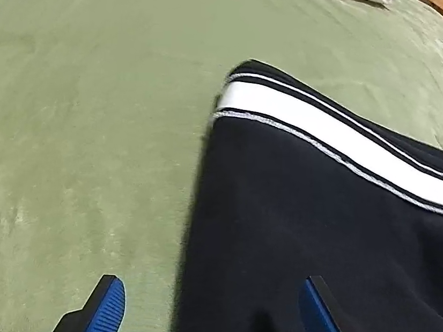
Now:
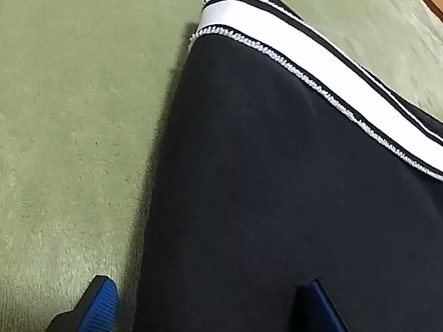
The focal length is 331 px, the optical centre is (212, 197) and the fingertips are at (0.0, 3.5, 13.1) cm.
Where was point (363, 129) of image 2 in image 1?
[357, 173]
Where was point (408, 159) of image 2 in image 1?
[401, 194]
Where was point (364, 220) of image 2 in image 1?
[364, 246]
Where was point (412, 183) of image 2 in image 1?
[405, 215]
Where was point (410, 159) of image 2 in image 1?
[402, 193]
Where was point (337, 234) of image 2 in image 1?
[339, 257]
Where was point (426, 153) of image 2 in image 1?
[420, 186]
